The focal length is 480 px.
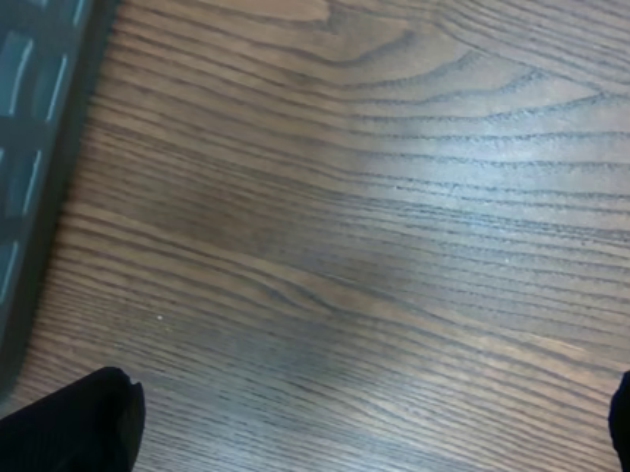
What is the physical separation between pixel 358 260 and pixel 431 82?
0.09 m

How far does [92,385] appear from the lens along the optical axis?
0.09m

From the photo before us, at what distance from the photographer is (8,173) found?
0.17 metres

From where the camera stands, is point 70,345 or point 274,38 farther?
point 70,345

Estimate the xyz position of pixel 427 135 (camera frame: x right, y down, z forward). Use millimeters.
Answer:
(53, -47, 219)

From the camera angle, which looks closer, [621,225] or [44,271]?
[621,225]

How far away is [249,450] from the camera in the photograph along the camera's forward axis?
24.5 centimetres

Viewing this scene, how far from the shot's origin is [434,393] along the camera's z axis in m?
0.23

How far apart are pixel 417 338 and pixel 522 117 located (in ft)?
0.38

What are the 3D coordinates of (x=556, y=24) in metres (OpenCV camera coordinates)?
(0.112, -0.098, 0.208)

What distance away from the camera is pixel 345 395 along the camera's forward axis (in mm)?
237

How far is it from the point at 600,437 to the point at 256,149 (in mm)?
223

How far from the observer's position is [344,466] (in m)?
0.24

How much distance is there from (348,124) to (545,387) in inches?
6.38

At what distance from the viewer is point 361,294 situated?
0.755ft

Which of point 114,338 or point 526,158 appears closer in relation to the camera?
point 526,158

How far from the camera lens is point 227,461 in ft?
0.81

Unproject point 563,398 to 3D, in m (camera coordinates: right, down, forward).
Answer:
(0.125, 0.081, 0.227)

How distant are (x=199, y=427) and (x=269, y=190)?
0.409 feet

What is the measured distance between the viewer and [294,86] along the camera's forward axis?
0.729 ft

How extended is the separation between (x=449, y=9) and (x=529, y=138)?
0.231ft
